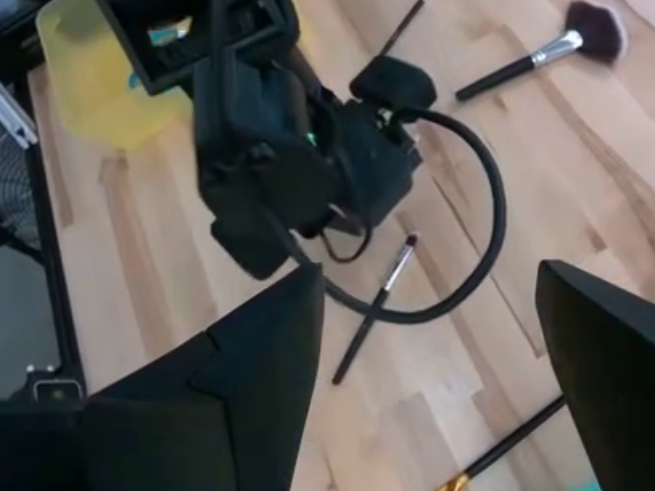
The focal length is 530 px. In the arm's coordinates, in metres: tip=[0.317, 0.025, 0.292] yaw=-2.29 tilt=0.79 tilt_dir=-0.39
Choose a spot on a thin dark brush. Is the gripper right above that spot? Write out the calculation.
Thin dark brush: pixel (594, 20)
Going straight down, the gripper lands at: (539, 377)
Error right in the picture ≈ 0.077 m
Error up in the picture ≈ 0.293 m
Picture right, in the arm's axes = (cos(yaw), sin(yaw)) = (cos(-2.29), sin(-2.29)) = (-0.659, -0.752)
Picture up, in the arm's axes = (-sin(yaw), cos(yaw)) = (0.752, -0.659)
Move = error right × picture right + error up × picture up = 0.077 × (-0.659, -0.752) + 0.293 × (0.752, -0.659) = (0.170, -0.251) m
Goal = tip + move = (0.317, 0.025) + (0.170, -0.251) = (0.487, -0.226) m
Distance to move = √(0.170² + (-0.251)²) = 0.303 m
Lined up (within 0.02 m)? 0.303 ≥ 0.02, so no
